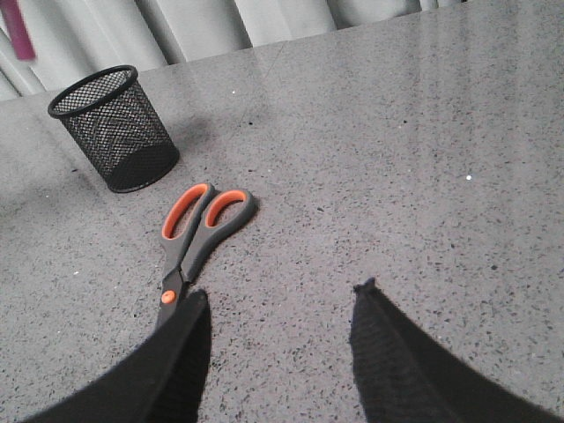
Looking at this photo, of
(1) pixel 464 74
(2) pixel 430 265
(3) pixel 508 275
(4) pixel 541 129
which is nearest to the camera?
(3) pixel 508 275

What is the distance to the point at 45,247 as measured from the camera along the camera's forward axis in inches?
15.93

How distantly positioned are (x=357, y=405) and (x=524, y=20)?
430 millimetres

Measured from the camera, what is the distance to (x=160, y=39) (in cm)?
70.1

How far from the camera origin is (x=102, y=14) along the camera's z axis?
26.04 inches

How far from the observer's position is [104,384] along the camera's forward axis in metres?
0.072

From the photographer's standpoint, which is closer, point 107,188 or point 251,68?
point 107,188

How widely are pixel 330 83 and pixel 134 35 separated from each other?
37.5 cm

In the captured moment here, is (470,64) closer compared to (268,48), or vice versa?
(470,64)

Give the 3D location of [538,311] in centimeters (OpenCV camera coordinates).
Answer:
(12.7, 5.5, 21.8)

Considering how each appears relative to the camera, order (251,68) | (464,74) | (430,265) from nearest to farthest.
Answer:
(430,265) < (464,74) < (251,68)

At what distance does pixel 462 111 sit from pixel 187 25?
449 mm

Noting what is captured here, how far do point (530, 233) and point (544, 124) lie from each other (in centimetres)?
11.2

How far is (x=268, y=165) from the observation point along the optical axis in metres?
0.397

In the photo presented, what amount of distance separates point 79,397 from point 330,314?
19.9 centimetres

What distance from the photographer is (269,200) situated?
14.02 inches

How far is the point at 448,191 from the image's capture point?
0.985 feet

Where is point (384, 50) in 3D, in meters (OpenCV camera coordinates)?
(0.115, -0.175, 0.501)

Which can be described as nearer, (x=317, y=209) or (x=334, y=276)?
(x=334, y=276)

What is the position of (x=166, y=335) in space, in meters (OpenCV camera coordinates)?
(-0.024, 0.027, 0.087)

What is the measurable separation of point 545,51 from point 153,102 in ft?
1.528

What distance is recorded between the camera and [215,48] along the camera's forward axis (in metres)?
0.666

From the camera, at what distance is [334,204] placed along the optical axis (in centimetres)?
32.7
